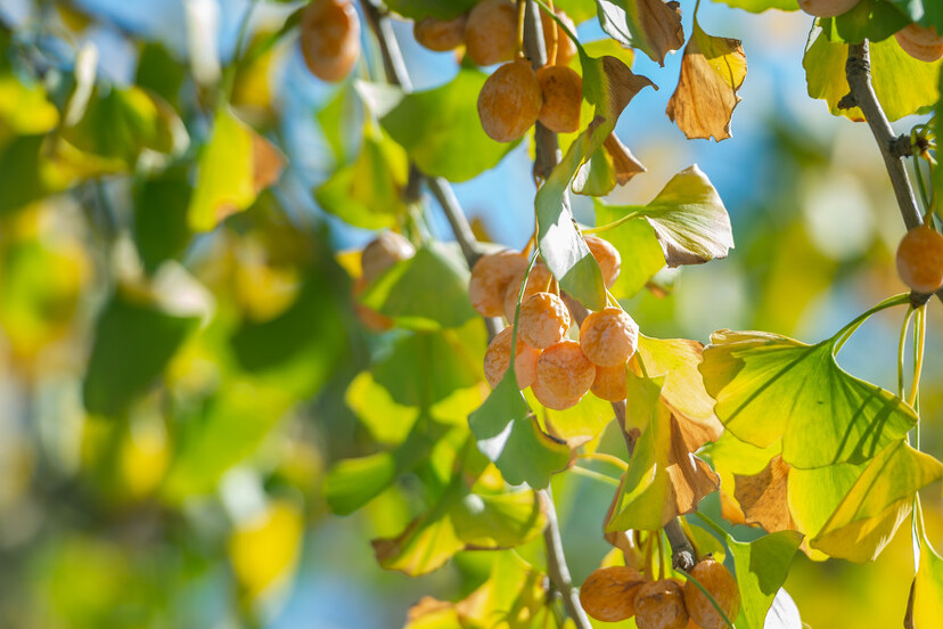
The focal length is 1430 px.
1. What depth does the camera see the curled leaf seen at (707,87) at? (Unit: centimetres) Tell me briefly.
Approximately 41.2 cm.
